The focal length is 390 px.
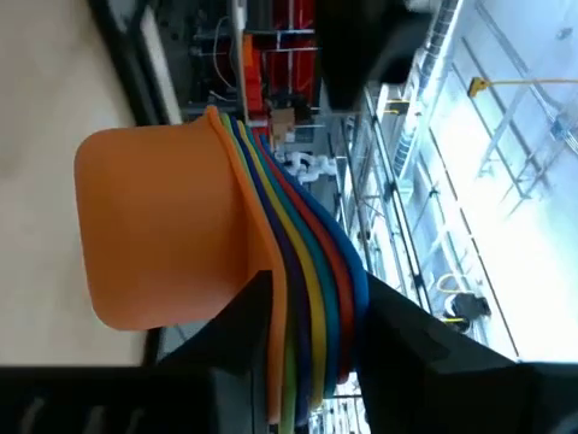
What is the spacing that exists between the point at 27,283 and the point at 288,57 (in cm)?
456.4

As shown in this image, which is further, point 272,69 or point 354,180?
point 354,180

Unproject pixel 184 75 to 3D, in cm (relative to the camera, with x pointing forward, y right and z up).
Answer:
(371.5, -101.6, 137.1)

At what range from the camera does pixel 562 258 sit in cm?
306.3

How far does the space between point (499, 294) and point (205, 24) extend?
369.3cm

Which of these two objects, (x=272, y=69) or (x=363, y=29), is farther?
(x=272, y=69)

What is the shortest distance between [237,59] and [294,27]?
1402 millimetres

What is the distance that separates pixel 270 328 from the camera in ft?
0.26

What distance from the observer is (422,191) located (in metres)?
4.91

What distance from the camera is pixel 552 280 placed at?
3.15 metres

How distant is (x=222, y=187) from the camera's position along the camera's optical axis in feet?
0.38

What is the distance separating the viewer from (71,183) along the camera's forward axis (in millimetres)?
307

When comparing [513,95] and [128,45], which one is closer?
[128,45]

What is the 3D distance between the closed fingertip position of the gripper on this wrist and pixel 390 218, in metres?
5.36

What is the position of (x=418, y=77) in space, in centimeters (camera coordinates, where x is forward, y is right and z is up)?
(480.6, 155.5, 168.5)

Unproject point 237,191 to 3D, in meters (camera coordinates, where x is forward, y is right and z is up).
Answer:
(0.116, -0.016, 0.008)

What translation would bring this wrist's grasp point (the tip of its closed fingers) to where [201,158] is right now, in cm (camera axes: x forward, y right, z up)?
(1.0, -3.1, 3.7)

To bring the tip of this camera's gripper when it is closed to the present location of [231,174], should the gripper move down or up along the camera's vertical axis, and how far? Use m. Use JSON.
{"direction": "up", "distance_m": 0.032}

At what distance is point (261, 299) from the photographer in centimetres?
8.4

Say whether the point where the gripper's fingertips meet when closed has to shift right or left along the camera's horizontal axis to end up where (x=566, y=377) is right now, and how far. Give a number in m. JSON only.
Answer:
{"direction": "right", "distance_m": 0.021}

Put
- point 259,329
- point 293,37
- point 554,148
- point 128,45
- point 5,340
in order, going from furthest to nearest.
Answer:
point 293,37, point 554,148, point 128,45, point 5,340, point 259,329

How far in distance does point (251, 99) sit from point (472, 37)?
2519 millimetres

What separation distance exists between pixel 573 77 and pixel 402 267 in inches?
100.96

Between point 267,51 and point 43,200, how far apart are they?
14.543 feet

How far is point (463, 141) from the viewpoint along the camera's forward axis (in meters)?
4.22

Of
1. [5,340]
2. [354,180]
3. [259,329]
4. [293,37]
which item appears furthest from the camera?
[354,180]

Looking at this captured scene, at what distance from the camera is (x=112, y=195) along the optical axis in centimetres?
11.1
